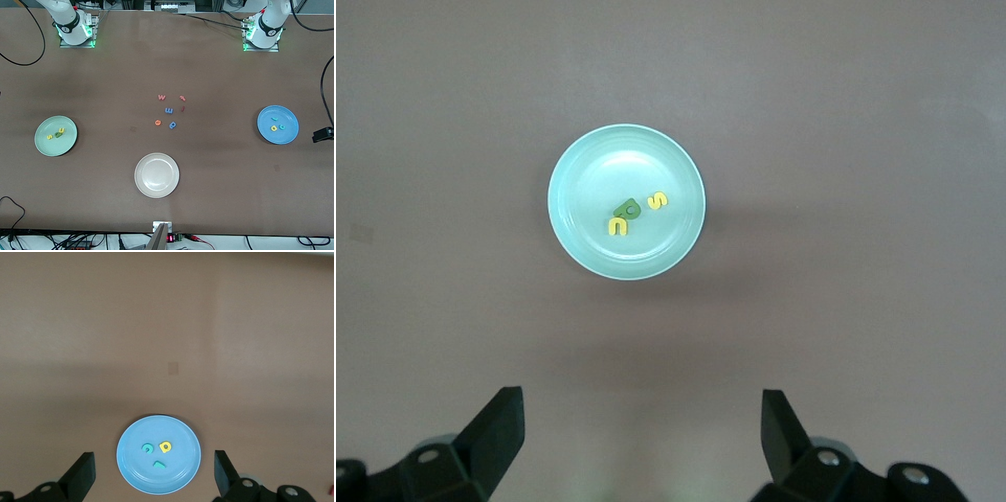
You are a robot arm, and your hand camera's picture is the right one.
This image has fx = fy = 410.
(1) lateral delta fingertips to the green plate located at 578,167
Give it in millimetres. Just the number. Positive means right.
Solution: -107
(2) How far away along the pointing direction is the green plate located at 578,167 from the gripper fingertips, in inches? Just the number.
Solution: 14.6
